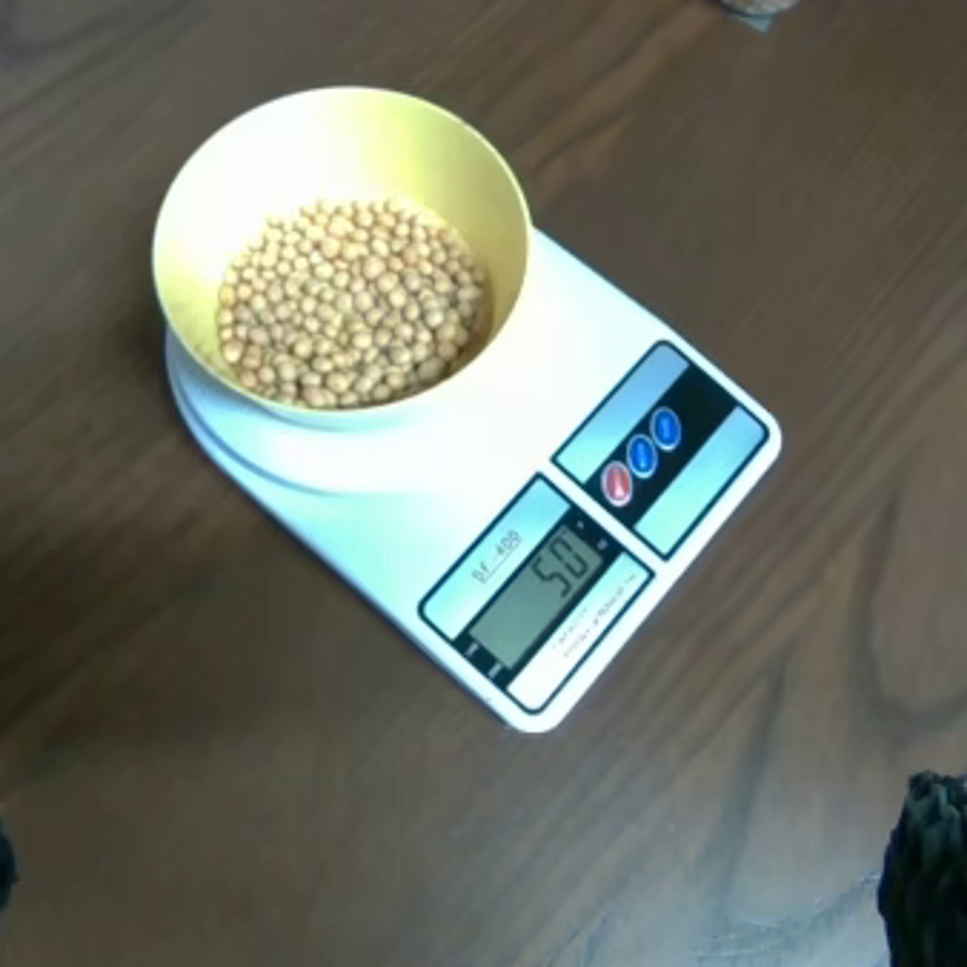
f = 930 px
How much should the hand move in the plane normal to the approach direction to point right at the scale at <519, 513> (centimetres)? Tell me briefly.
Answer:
Move the gripper 2.3 cm right and 7.1 cm down.
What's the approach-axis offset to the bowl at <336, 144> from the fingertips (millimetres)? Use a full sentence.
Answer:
Along the gripper's pointing direction, the bowl at <336, 144> lies ahead of the fingertips by 277 mm.
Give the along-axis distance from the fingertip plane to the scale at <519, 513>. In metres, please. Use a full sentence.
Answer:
The remaining forward travel before the fingers are even with the scale at <519, 513> is 0.224 m.
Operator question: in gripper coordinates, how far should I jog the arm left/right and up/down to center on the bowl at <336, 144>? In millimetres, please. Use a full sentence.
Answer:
It's 42 mm left and 46 mm up in the gripper's frame.
